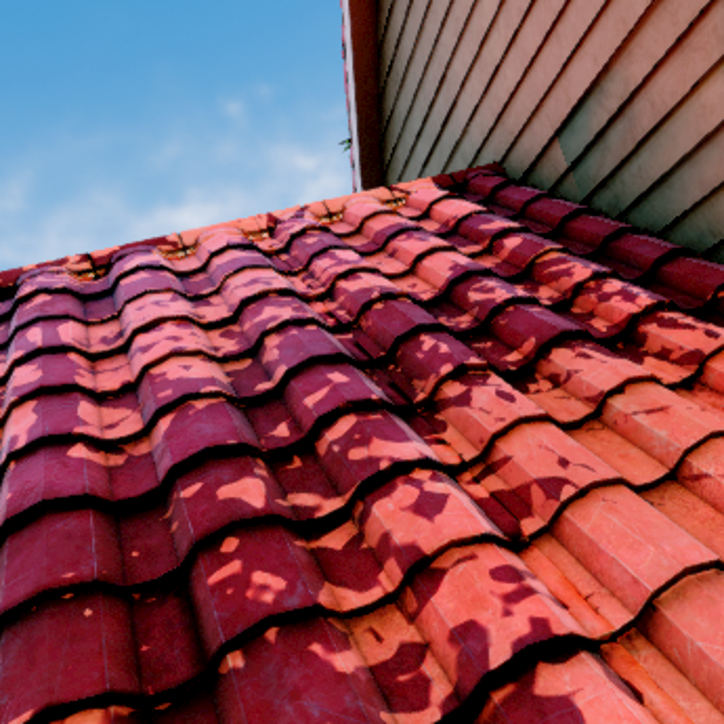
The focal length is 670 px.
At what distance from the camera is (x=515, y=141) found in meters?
5.07

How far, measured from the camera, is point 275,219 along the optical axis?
4.85 metres

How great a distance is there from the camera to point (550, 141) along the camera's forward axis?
4.67 m

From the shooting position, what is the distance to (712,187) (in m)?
3.42

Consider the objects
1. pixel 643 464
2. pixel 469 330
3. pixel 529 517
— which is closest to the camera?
pixel 529 517

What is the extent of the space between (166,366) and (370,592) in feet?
5.36

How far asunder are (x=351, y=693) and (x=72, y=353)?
7.96 ft

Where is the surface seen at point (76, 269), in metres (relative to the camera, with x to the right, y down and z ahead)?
(-1.77, -0.56, 4.49)

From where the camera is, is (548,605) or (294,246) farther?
(294,246)

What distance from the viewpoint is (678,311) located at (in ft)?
9.94

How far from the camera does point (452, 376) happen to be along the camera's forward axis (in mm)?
2760

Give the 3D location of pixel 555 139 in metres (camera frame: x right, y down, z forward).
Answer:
(1.33, -1.50, 4.61)

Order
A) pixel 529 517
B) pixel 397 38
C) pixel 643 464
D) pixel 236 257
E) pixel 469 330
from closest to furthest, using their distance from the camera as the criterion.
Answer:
1. pixel 529 517
2. pixel 643 464
3. pixel 469 330
4. pixel 236 257
5. pixel 397 38

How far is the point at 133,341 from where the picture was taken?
349cm

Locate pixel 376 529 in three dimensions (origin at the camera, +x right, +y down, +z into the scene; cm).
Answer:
(5, 54, 210)

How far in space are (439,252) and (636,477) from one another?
2.04 meters

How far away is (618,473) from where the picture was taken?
2.13 metres

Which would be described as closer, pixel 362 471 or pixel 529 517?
pixel 529 517

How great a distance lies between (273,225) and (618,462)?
3.22 meters

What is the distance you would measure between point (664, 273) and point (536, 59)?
1971 mm

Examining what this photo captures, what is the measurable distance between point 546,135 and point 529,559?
3523 millimetres

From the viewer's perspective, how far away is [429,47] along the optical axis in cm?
590

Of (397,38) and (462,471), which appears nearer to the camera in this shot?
(462,471)
